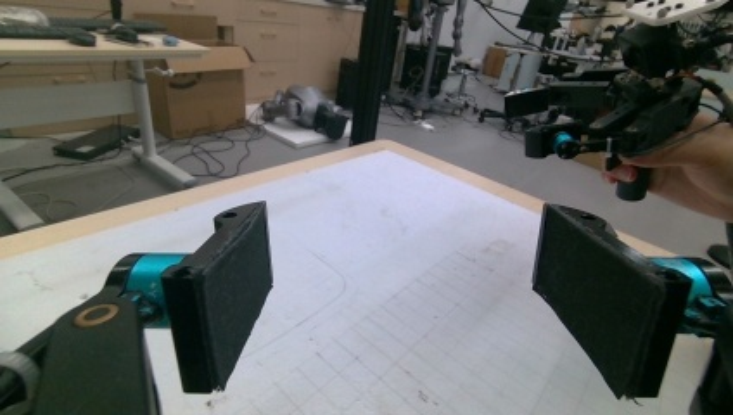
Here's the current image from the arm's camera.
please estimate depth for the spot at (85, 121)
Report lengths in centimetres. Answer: 212.9 centimetres
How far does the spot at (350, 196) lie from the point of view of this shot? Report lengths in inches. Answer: 20.7 inches
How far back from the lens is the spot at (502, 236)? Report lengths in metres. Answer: 0.486 metres
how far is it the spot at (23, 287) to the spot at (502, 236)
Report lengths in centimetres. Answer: 49.4 centimetres
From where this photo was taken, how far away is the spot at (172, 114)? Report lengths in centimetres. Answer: 220.8 centimetres
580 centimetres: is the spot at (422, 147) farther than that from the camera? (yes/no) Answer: No
